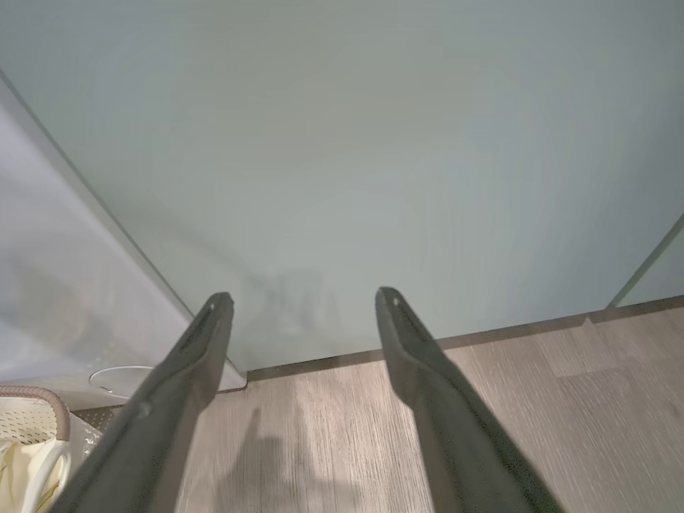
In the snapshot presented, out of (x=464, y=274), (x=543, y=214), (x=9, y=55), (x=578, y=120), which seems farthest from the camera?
(x=464, y=274)

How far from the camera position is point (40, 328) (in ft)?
0.888

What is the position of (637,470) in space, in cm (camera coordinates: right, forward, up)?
(30.7, 37.9, -22.3)

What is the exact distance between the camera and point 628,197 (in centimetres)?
26.7

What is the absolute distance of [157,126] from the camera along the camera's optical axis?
0.529 feet

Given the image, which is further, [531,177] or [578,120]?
[531,177]

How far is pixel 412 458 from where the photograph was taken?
40.0cm

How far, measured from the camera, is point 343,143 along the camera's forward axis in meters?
0.189

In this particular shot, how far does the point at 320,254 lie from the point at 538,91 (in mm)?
158

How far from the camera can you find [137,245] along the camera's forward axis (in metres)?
0.221

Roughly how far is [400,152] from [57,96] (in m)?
0.171

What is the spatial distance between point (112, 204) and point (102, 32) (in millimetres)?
94

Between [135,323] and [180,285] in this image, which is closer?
[180,285]

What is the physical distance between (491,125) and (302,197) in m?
0.112

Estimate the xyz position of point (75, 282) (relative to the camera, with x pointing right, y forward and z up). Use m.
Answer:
(-0.196, 0.234, -0.019)

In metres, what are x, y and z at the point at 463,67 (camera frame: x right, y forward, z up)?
(0.057, 0.170, 0.090)

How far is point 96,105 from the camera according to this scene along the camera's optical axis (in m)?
0.148

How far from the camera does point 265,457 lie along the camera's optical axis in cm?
40.6

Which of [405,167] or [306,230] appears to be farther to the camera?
[306,230]

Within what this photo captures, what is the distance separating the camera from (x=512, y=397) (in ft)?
1.434

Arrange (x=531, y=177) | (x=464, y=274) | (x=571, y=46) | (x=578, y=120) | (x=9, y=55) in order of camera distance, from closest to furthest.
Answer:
(x=9, y=55), (x=571, y=46), (x=578, y=120), (x=531, y=177), (x=464, y=274)

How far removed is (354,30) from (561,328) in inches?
19.05

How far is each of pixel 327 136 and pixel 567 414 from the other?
43.3 cm
